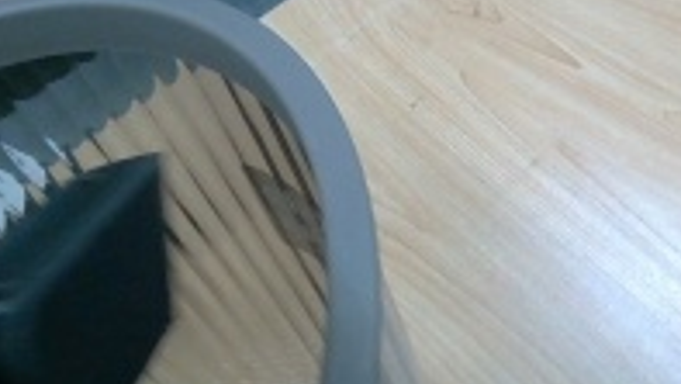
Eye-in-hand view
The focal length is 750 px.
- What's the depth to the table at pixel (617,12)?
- 18.8 inches
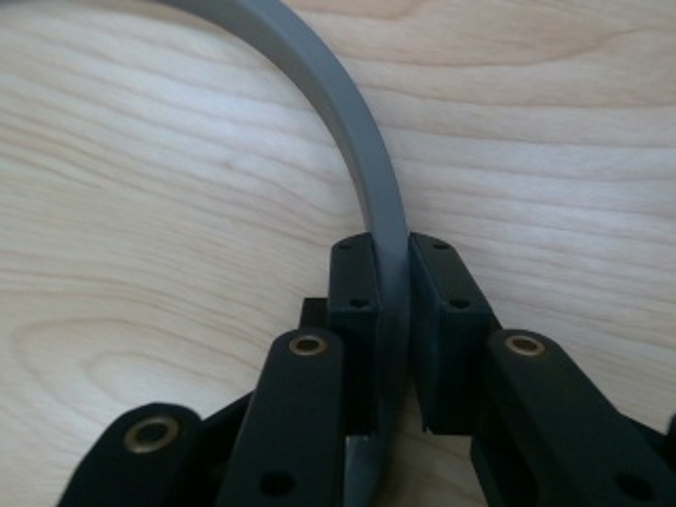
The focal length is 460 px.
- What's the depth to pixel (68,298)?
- 4.7 inches
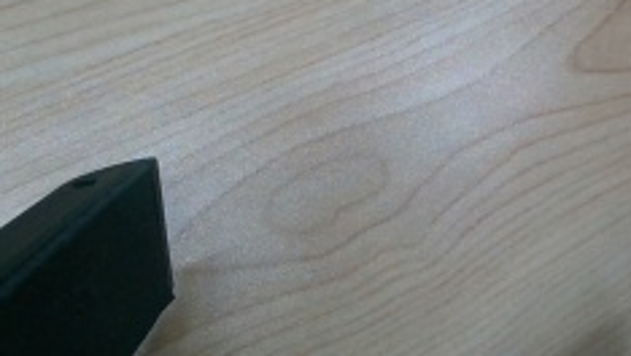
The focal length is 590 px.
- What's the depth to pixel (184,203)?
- 4.4 inches
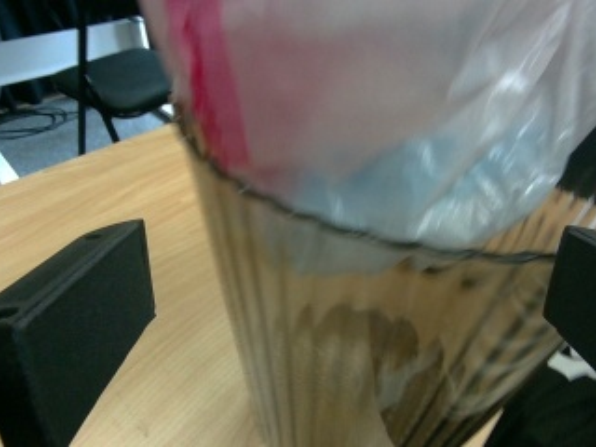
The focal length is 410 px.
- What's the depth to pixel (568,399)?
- 12.1 inches
